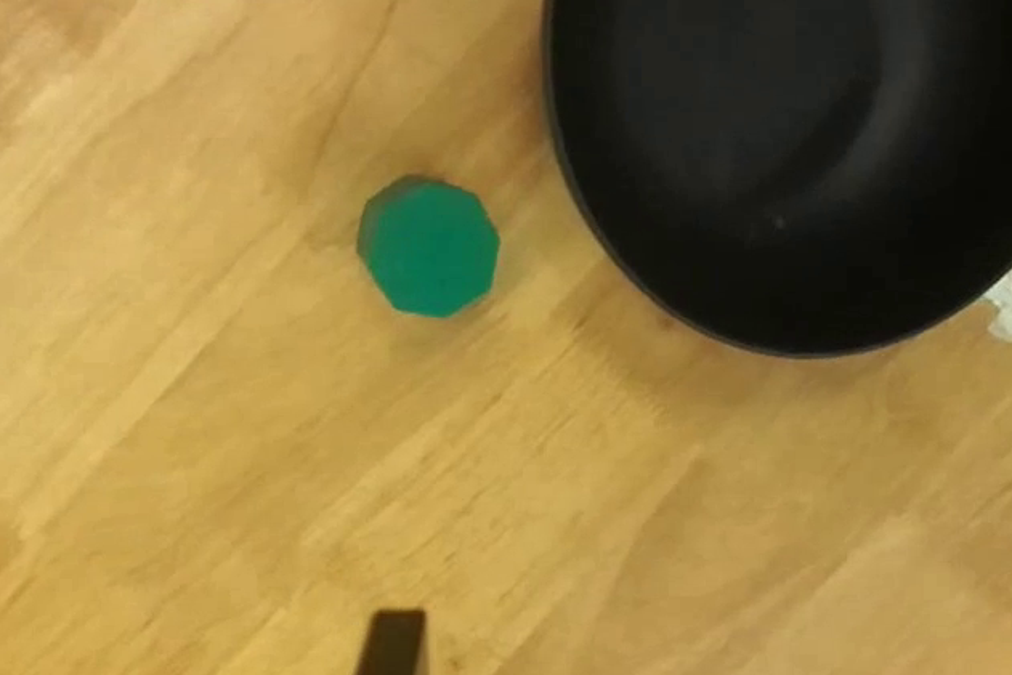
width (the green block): 3.8 centimeters
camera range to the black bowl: 39.0 centimeters
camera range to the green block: 34.2 centimeters
